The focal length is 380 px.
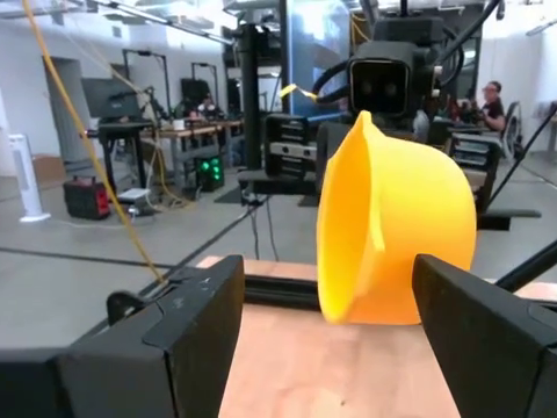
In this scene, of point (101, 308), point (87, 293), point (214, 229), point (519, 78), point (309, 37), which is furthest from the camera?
point (519, 78)

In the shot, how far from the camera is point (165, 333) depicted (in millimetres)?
63

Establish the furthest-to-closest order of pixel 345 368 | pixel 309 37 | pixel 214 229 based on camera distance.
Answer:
pixel 214 229 > pixel 309 37 > pixel 345 368

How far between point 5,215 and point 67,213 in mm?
743

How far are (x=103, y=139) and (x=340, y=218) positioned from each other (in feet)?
15.299

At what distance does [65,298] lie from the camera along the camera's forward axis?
2497 millimetres

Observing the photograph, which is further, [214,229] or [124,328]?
[214,229]

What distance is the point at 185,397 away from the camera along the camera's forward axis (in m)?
0.065

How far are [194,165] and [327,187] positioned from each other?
5229 mm

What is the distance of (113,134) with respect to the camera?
4347 mm

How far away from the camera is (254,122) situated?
1097mm

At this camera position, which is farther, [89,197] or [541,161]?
[541,161]

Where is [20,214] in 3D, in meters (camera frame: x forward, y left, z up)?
(4.474, 2.990, -0.063)

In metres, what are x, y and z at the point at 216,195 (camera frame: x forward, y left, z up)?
(5.091, 0.822, 0.176)

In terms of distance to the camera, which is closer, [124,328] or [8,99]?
[124,328]

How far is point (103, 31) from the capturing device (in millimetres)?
5451

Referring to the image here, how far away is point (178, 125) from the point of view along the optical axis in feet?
16.834

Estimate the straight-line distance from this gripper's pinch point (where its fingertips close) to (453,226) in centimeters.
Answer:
4.3

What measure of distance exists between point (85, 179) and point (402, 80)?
449.5 cm

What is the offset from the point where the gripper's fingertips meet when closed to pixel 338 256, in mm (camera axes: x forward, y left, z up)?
(47, -10, 1)

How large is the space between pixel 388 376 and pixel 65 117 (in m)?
6.199

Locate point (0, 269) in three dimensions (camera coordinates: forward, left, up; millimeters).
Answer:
(2987, 2149, -474)

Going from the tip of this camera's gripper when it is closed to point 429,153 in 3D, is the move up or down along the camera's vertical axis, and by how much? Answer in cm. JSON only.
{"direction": "up", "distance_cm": 4.0}

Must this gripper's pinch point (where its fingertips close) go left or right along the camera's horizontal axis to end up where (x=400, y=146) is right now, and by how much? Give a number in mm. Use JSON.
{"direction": "right", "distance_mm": 27}

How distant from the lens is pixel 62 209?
4601 mm

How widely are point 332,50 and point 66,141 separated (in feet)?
17.633

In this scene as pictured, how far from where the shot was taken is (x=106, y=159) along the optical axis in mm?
4419
